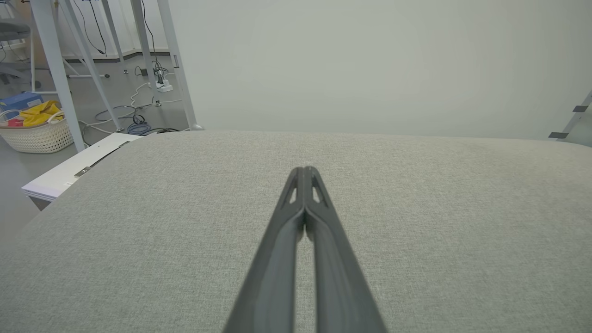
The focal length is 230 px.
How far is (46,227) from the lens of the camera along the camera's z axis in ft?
0.866

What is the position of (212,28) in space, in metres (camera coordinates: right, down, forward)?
(-0.211, -0.333, 0.568)

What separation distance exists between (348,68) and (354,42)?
65 mm

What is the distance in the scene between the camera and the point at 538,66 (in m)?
0.563

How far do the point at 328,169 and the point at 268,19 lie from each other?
0.429 meters

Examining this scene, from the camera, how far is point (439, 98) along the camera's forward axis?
63.2cm

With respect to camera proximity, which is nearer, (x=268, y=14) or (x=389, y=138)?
(x=389, y=138)

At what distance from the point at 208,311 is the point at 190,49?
62.9 centimetres

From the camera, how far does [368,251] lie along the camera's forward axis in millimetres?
235

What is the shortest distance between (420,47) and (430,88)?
11.9 cm

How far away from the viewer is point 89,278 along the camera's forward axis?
21.0cm

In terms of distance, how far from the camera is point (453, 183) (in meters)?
0.321

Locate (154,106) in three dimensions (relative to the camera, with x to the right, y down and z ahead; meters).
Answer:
(-0.964, -0.362, 1.521)

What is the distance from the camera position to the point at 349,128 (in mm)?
708

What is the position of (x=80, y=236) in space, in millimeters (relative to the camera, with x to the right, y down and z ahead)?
(-250, 90, 250)

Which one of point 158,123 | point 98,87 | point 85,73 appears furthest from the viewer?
point 85,73

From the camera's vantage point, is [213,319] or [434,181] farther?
[434,181]

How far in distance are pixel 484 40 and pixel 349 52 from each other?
335 mm

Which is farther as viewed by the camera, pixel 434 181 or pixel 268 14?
pixel 268 14

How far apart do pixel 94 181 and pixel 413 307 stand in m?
0.452

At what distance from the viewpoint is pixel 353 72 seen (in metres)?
0.609

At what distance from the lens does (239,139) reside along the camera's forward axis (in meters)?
0.435

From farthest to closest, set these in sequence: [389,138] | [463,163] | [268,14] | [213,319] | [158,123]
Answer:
1. [158,123]
2. [268,14]
3. [389,138]
4. [463,163]
5. [213,319]
